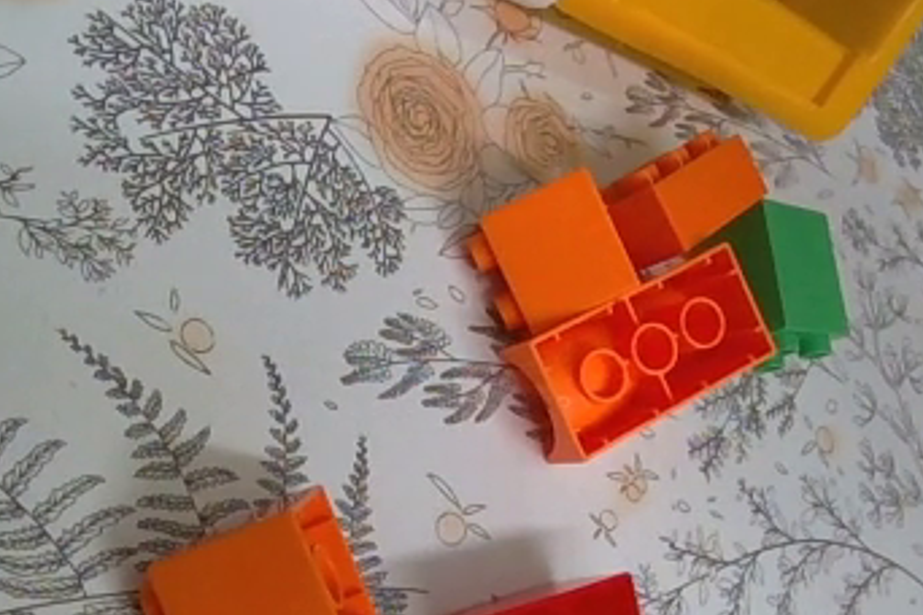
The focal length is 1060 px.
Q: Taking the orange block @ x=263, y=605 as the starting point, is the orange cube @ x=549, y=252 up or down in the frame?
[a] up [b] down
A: [a] up
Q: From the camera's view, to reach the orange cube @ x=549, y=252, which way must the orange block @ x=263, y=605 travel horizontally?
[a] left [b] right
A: [b] right
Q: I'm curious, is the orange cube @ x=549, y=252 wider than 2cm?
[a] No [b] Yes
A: [b] Yes
